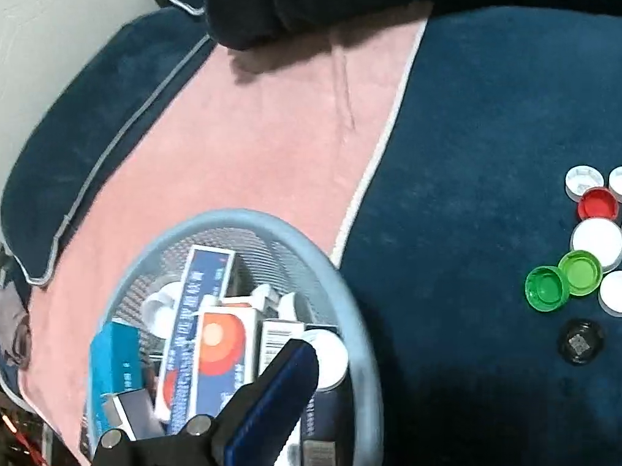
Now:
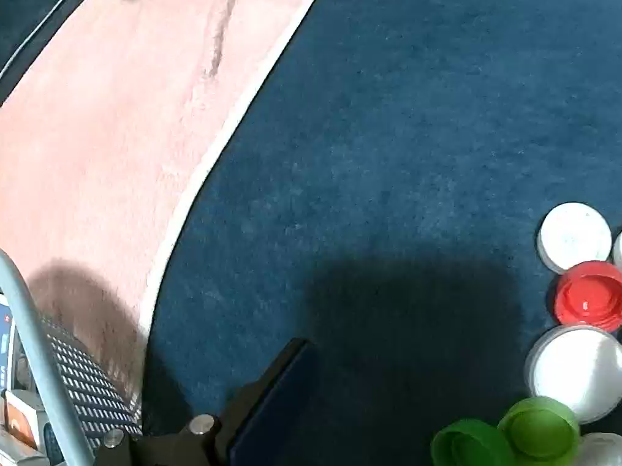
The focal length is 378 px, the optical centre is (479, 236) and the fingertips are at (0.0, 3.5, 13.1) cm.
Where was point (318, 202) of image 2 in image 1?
[444, 188]
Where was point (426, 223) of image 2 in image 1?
[506, 189]
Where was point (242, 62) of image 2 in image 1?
[372, 120]
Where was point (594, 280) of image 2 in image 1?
[597, 197]
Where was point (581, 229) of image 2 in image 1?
[588, 177]
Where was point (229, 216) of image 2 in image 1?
[390, 200]
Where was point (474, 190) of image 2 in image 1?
[528, 171]
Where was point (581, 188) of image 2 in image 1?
[587, 160]
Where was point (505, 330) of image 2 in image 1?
[555, 231]
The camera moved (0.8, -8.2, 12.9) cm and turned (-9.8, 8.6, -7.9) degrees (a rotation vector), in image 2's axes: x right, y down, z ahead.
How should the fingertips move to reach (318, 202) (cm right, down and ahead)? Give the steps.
Match in image 1: (444, 188)
Lens distortion: small
Corrected for the turn = (444, 188) rotated by (9.8, -8.6, 7.9) degrees = (395, 109)
Shift in y = 109 - 202 = -93 px
Pixels from centre = 109 - 236 = -127 px
Depth = (focal length * move down - pixels from centre * move ahead) / shift = (378 * (-8.2) - (-127) * 12.9) / (-93) = (-3099.6 - (-1638.3)) / (-93) = -1461.3 / (-93) = 15.7 cm
Right of the camera ~ -7.2 cm
Down from the camera ~ -1.5 cm
From the fingertips = (right, down, depth) - fingertips = (-7.2, -1.5, 15.7) - (0.0, 3.5, 13.1) = (-7.2, -5.0, 2.6) cm
Between the fingers? no
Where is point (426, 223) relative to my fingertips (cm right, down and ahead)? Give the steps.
Match in image 1: (506, 189)
Lens distortion: small
Corrected for the turn = (506, 189) rotated by (9.8, -8.6, 7.9) degrees = (460, 122)
Shift in y = 122 - 223 = -101 px
Pixels from centre = 122 - 236 = -114 px
Depth = (focal length * move down - pixels from centre * move ahead) / shift = (378 * (-8.2) - (-114) * 12.9) / (-101) = (-3099.6 - (-1470.6)) / (-101) = -1629 / (-101) = 16.1 cm
Right of the camera = (x - centre x) * depth / focal length = (426 - 479) * 16.1 / 378 = -2.3 cm
Down from the camera = (y - centre y) * depth / focal length = (223 - 236) * 16.1 / 378 = -0.6 cm
From the fingertips = (right, down, depth) - fingertips = (-2.3, -0.6, 16.1) - (0.0, 3.5, 13.1) = (-2.3, -4.1, 3.0) cm
Between the fingers? no
